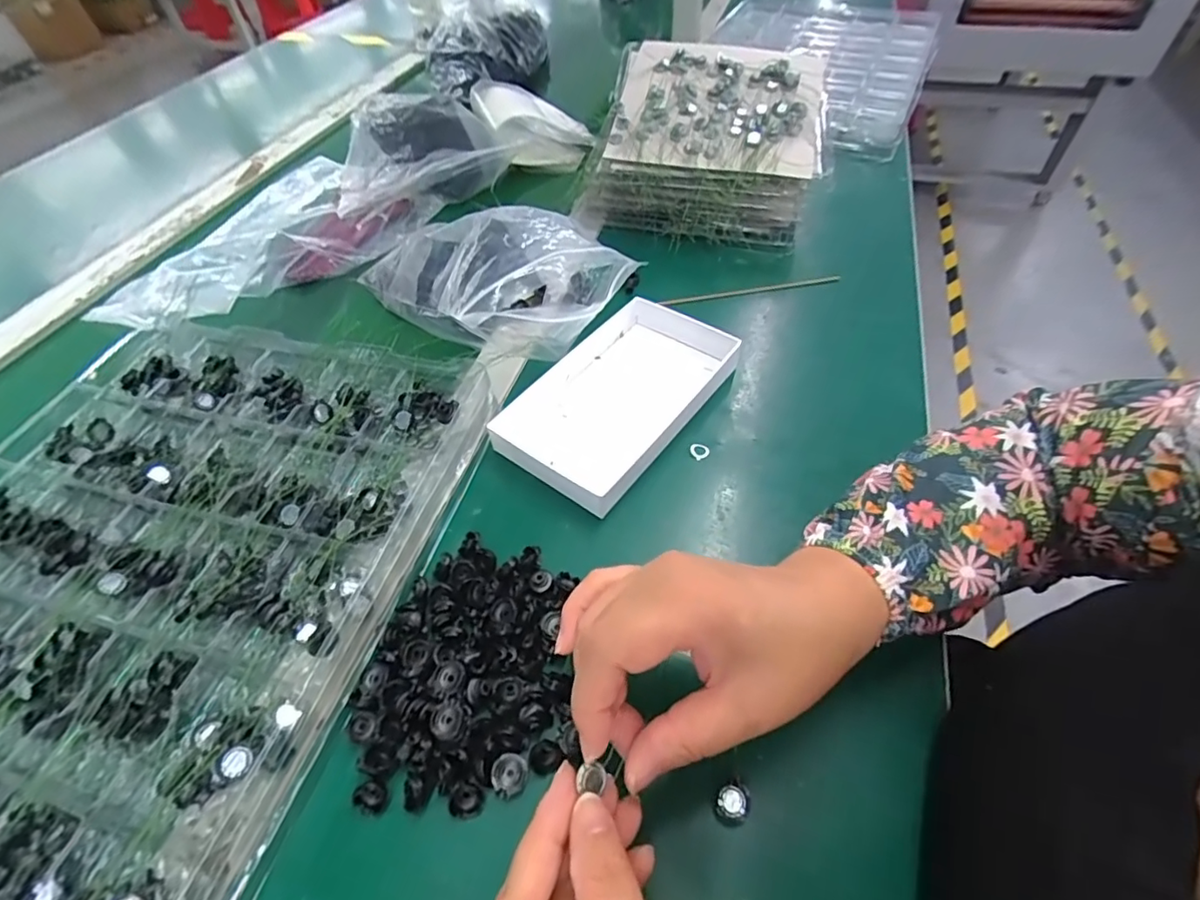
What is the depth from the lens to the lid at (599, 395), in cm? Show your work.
Edges: (686, 315), (539, 480)
True size across the view ≈ 16.0 cm
Apparent size = √((686 − 539)² + (480 − 315)²) = 221 px
Focal length ≈ 550 px
Depth = focal length × true size / apparent size = 550 × 16.0 / 221 = 39.8 cm
